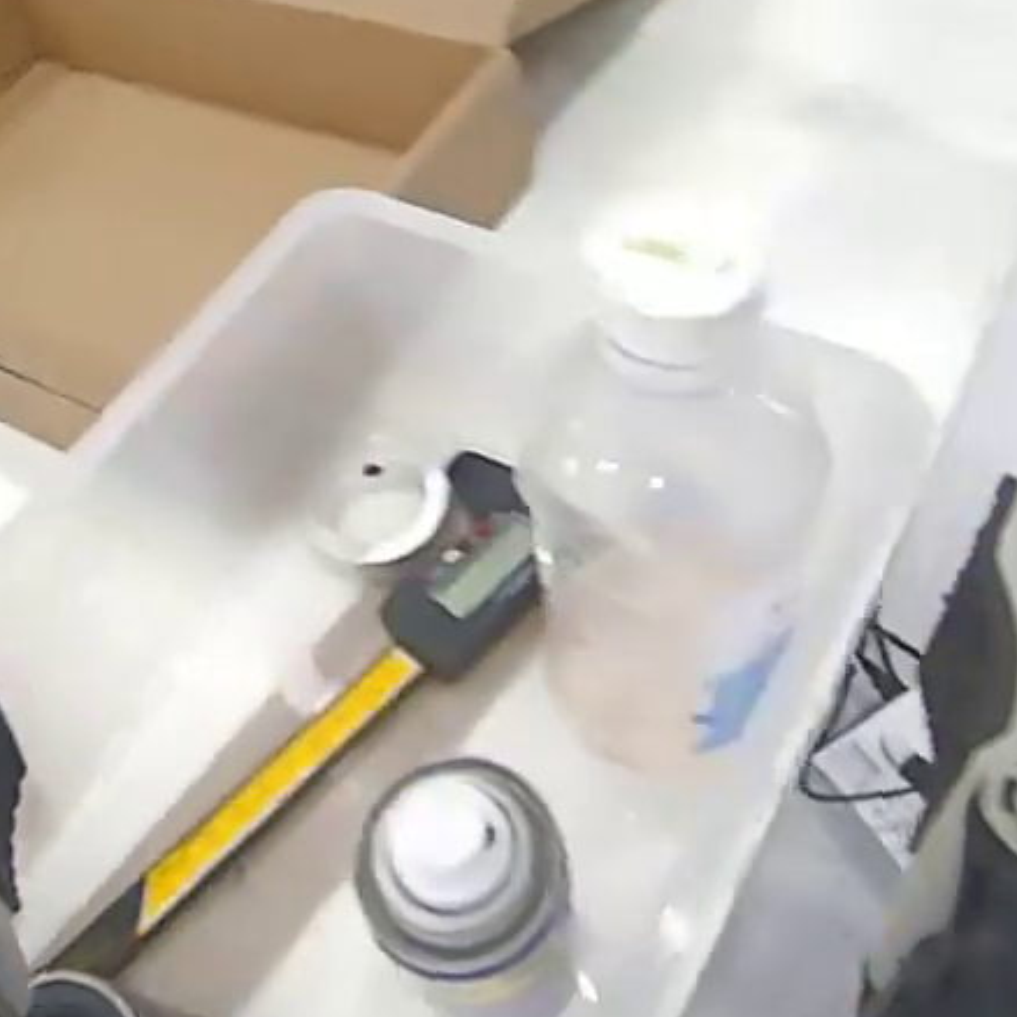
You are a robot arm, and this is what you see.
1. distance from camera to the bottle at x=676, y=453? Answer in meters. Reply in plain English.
Along the camera's viewing axis, the bottle at x=676, y=453 is 0.218 meters out.
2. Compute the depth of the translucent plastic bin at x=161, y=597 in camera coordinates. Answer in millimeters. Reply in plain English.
The translucent plastic bin at x=161, y=597 lies at roughly 357 millimeters from the camera.
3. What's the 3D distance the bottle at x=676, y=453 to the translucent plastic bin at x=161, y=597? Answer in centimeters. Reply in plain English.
The estimated distance from the translucent plastic bin at x=161, y=597 to the bottle at x=676, y=453 is 20.3 centimeters.
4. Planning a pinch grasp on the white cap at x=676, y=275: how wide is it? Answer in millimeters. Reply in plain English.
In reality, the white cap at x=676, y=275 is 29 millimeters wide.
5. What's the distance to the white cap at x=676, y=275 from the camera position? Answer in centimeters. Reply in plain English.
In camera coordinates, the white cap at x=676, y=275 has a depth of 19.5 centimeters.
